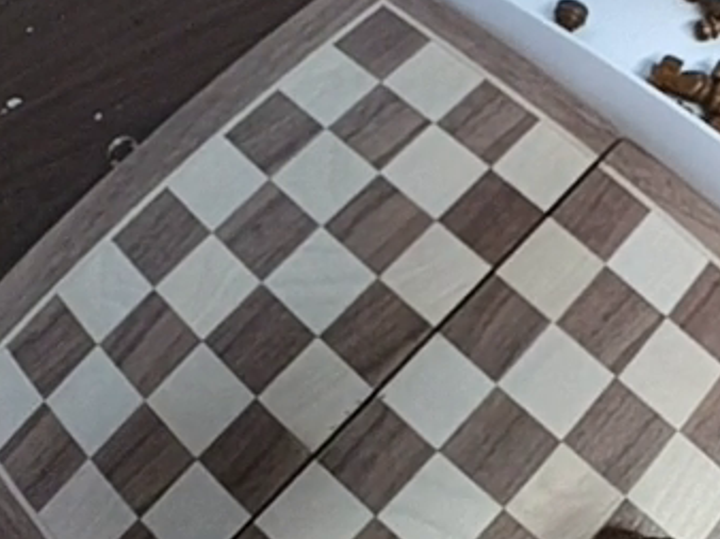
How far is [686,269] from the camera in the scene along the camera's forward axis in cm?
25.0

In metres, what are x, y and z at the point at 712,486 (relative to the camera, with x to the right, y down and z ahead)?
(0.122, 0.077, 0.222)

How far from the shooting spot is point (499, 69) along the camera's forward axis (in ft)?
0.943

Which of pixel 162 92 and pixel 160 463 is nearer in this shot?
pixel 160 463

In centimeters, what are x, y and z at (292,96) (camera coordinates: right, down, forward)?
(-2.9, -7.1, 29.2)

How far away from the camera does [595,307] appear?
0.248 meters

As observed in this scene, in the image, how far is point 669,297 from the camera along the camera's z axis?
247 millimetres

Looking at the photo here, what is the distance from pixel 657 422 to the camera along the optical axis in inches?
9.14

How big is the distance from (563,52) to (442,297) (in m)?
0.116

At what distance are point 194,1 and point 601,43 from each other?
205mm

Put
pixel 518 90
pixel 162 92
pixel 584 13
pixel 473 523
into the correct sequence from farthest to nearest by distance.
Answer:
pixel 162 92 > pixel 584 13 > pixel 518 90 > pixel 473 523

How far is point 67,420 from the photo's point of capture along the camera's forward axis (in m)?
0.252

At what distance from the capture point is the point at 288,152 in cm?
28.2

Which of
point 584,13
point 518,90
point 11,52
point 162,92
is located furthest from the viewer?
point 11,52

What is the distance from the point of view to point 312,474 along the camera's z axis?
9.35 inches

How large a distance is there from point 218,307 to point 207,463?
57mm

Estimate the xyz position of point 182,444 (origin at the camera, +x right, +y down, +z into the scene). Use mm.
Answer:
(-64, 61, 245)

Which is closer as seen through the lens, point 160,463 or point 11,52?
point 160,463

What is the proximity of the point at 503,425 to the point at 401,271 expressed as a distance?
0.066 m

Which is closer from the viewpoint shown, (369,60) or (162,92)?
(369,60)

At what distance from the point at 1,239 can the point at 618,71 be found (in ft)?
0.926

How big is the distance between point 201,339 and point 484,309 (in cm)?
10.3

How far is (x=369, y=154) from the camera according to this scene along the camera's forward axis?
0.914 ft
